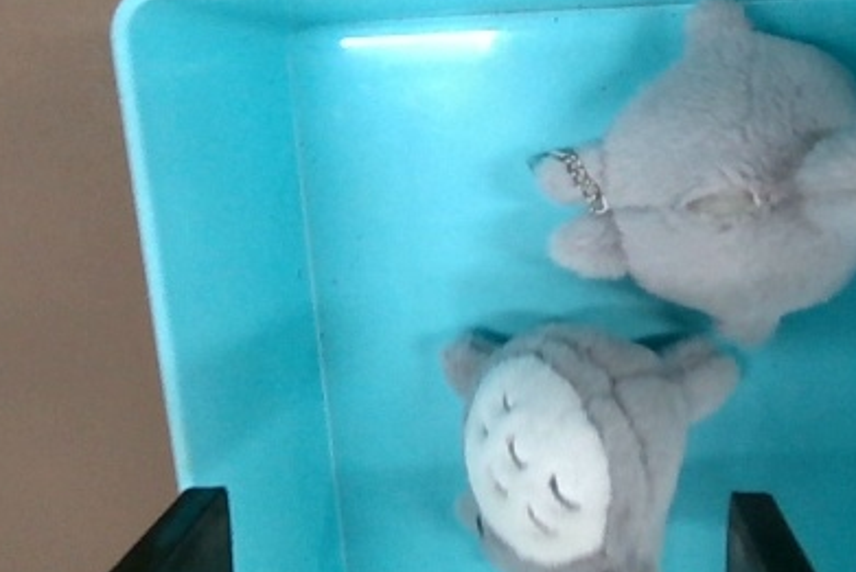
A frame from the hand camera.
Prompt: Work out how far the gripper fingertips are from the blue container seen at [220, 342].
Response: 13.5 cm from the fingertips.

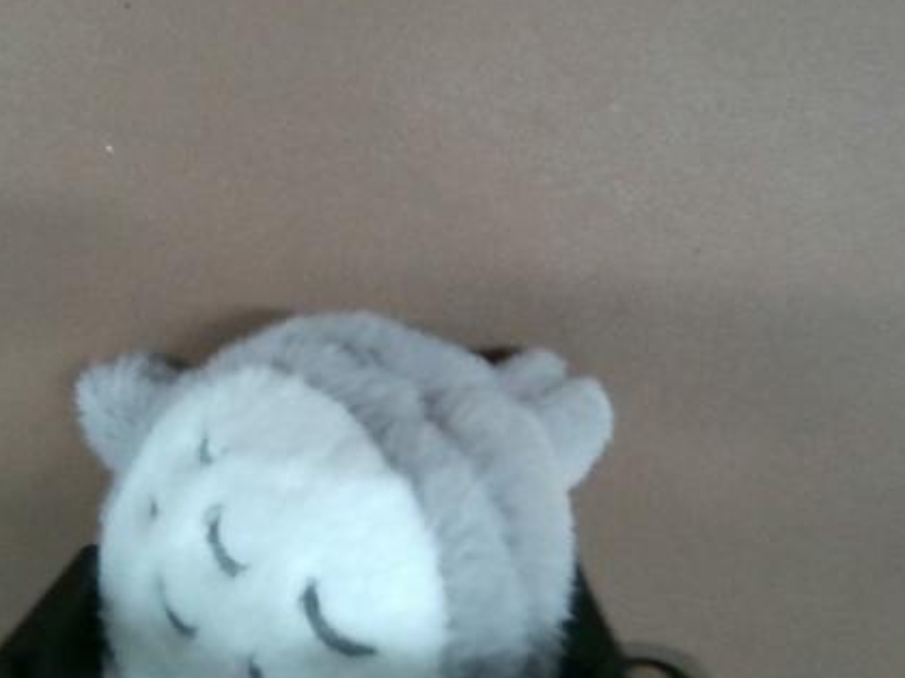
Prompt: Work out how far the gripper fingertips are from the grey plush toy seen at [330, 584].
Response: 5.7 cm from the fingertips.

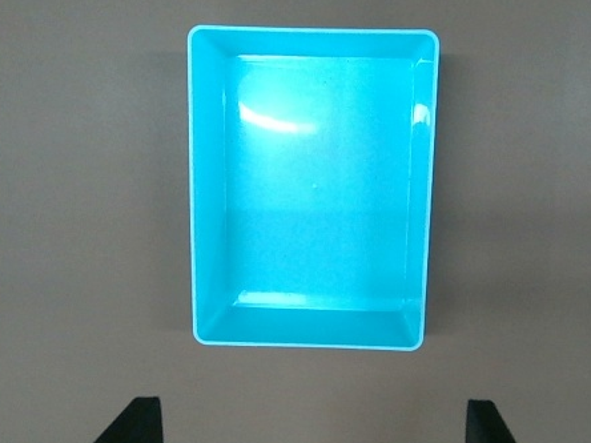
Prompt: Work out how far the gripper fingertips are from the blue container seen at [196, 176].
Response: 40.9 cm from the fingertips.

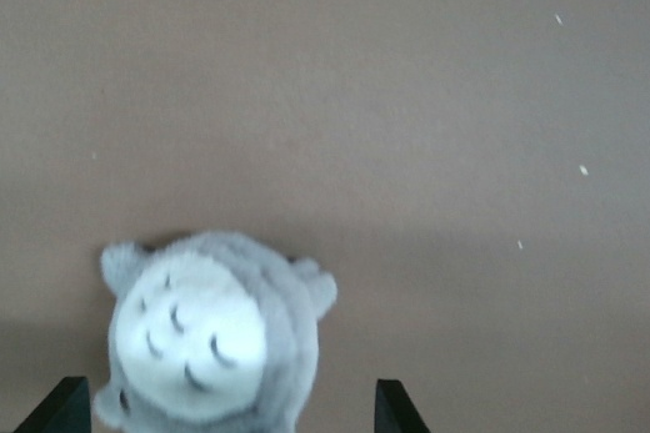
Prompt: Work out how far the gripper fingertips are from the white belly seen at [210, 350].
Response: 2.1 cm from the fingertips.

